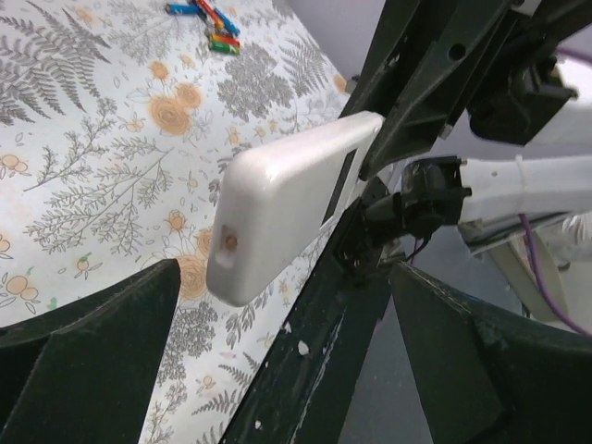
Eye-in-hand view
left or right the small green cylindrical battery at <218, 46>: left
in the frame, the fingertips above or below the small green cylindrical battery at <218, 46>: below
